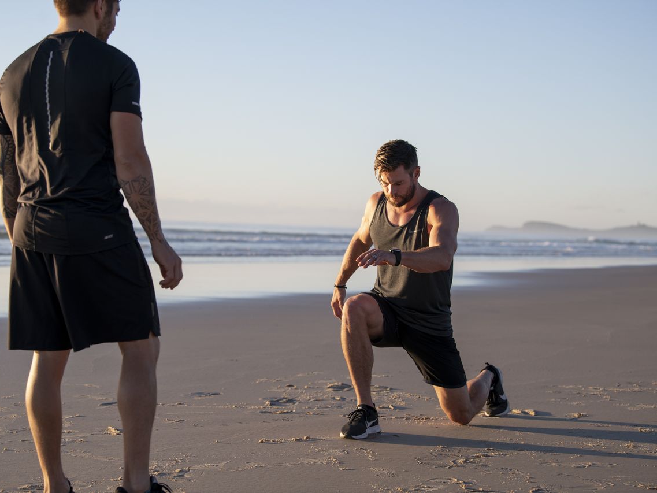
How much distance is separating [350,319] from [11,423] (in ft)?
6.21

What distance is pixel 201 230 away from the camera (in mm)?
40465

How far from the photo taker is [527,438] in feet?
12.6

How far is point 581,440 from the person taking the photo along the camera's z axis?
379 cm

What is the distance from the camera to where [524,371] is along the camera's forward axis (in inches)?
215

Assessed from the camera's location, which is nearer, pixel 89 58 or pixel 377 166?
pixel 89 58

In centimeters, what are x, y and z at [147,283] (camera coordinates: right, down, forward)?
(-65, 13, 258)

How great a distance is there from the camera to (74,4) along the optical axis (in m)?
2.59

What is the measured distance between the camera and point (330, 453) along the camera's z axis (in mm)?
3497

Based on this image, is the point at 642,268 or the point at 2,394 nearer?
the point at 2,394

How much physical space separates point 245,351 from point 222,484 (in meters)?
3.05

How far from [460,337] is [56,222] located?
524 centimetres

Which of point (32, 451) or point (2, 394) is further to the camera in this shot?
point (2, 394)

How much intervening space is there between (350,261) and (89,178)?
2.25 metres

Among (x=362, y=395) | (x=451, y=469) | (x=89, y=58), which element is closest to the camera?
(x=89, y=58)

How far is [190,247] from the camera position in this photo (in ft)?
73.6

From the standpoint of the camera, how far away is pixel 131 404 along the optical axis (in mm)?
2585

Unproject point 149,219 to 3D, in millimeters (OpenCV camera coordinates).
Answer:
(-652, -99, 2605)

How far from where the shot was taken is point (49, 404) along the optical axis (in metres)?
2.60

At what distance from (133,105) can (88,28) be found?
1.25ft

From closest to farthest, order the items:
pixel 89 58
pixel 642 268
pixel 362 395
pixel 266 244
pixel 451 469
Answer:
1. pixel 89 58
2. pixel 451 469
3. pixel 362 395
4. pixel 642 268
5. pixel 266 244

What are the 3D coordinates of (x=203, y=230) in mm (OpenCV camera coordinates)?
(-7150, -925, 41060)

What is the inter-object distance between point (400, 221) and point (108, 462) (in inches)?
80.5
